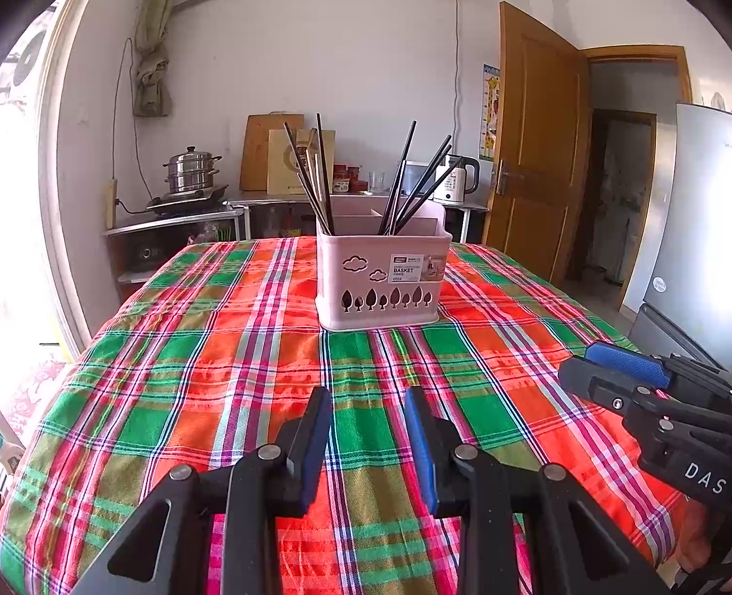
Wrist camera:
Operator: What depth would a depth sensor at the camera report for the plaid tablecloth seen at (203,366)?
Robot: 0.255 metres
Operator: Now determine: point (141,278) or the pink basket seen at (381,278), which is farther from the camera?
Robot: point (141,278)
Operator: depth of point (377,112)
Robot: 1.452 metres
Operator: Tell me the distance between the camera and point (379,542).
Robot: 0.131 metres
